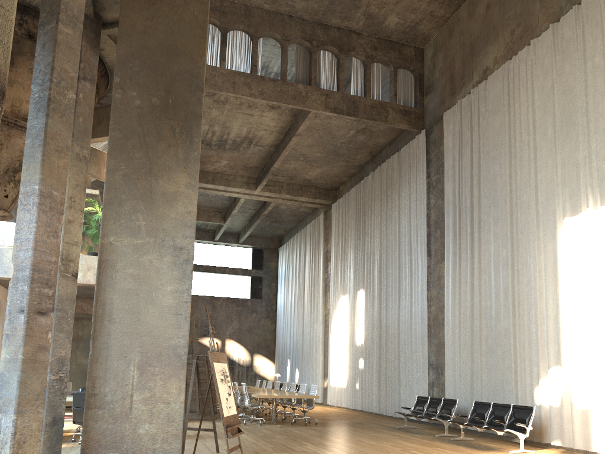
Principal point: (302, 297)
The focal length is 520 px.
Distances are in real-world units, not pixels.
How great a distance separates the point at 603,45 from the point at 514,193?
10.4 feet

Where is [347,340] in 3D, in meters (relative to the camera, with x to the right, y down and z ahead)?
(1.74, 1.65, 20.00)

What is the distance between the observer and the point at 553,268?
408 inches

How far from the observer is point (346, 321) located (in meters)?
20.3

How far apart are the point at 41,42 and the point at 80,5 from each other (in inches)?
25.6

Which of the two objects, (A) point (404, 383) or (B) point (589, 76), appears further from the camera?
(A) point (404, 383)

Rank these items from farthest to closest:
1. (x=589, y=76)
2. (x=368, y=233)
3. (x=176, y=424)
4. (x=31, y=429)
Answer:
(x=368, y=233), (x=589, y=76), (x=176, y=424), (x=31, y=429)

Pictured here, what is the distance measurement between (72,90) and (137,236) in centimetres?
170

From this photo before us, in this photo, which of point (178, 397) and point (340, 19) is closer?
point (178, 397)

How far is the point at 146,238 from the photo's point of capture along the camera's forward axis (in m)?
6.23

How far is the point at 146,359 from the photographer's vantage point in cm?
605

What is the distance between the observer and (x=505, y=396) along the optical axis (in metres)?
11.4

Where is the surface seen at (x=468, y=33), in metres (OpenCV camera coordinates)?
(4.50, -7.14, 14.09)

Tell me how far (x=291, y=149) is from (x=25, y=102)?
12.0 metres

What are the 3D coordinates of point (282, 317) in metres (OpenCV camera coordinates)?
(-1.15, 1.15, 29.24)

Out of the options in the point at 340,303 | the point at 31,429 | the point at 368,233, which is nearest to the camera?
the point at 31,429

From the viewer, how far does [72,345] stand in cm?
2719

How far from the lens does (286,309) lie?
1127 inches

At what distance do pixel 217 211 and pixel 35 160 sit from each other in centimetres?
2151

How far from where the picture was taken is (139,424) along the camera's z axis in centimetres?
593

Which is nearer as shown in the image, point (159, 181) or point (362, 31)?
point (159, 181)

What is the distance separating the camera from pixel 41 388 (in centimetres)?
514

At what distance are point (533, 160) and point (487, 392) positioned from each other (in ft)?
17.2
